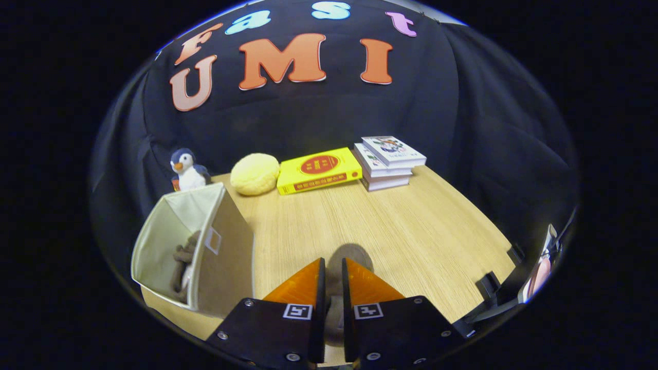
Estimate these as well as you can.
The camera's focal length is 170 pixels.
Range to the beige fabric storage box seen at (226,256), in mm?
203
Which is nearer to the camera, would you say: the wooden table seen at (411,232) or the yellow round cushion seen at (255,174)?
wooden table
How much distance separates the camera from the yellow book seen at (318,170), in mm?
518
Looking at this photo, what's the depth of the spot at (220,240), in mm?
201
